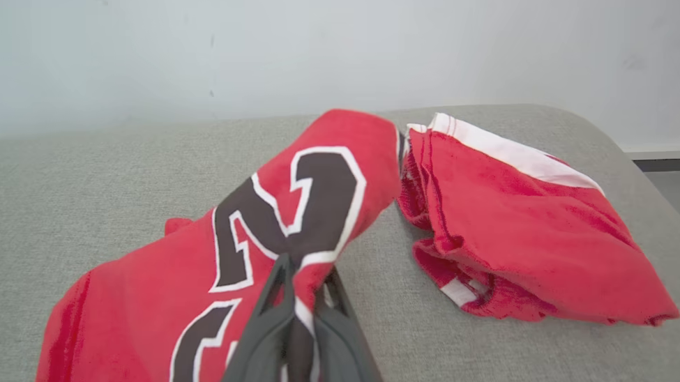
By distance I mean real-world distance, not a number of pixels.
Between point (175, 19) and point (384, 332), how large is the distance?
1.812 ft

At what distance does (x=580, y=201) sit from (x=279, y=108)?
0.523 metres

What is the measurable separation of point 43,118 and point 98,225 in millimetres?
570

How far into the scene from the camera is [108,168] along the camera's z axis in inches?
12.51

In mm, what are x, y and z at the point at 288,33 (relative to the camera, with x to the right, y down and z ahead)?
(-82, -249, 554)

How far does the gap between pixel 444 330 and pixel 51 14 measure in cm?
69.4

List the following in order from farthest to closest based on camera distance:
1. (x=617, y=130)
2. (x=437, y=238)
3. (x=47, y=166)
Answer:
1. (x=617, y=130)
2. (x=47, y=166)
3. (x=437, y=238)

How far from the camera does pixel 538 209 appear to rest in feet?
0.746

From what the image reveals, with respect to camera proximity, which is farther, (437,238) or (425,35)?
(425,35)

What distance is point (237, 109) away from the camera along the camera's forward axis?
2.126 feet

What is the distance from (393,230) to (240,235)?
6.36 inches

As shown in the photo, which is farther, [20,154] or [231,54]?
[231,54]

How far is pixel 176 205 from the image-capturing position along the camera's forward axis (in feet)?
0.912

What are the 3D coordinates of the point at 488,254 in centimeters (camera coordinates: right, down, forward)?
(7.3, 3.1, 17.6)

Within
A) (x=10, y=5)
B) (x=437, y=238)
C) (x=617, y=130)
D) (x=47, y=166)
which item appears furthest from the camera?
(x=617, y=130)

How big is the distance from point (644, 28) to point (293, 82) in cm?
56.1

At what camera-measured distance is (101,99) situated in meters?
0.614

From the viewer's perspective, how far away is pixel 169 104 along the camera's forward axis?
0.631 meters

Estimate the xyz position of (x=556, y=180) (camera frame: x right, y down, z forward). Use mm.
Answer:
(163, -8, 274)

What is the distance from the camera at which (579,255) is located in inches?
7.52

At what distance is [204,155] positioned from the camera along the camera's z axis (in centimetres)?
33.3

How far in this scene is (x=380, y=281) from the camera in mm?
233

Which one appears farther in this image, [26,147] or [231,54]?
[231,54]
